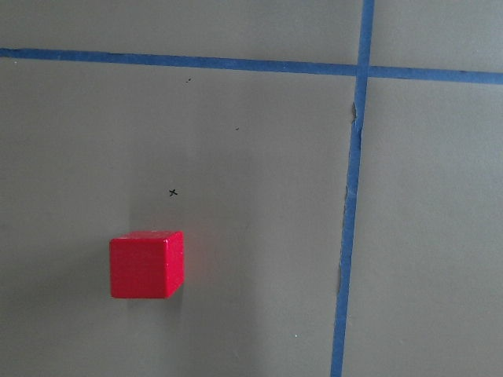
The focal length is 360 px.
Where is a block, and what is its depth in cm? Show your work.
Pixel: (145, 258)
Edges: (110, 264), (183, 264)
Size in the image = 183 - 110 = 73 px
True size ≈ 6.5 cm
Depth = focal length * true size / size in the image = 360 * 6.5 / 73 = 32.1 cm
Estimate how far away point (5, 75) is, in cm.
35.3
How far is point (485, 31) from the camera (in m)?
0.32
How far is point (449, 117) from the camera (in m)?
0.33
